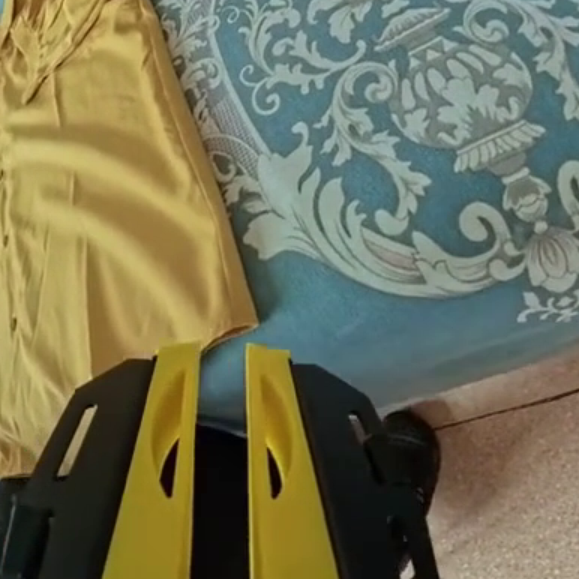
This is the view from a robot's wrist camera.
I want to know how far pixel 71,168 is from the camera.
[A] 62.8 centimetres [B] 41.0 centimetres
[B]
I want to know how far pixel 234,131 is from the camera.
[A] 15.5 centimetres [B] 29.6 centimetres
[B]
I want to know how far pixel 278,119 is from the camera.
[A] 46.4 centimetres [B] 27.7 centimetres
[B]
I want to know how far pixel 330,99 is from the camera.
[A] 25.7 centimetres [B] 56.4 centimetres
[A]
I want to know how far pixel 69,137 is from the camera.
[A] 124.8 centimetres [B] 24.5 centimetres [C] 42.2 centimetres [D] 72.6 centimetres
[C]
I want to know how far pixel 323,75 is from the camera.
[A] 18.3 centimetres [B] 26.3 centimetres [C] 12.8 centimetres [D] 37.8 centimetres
[B]
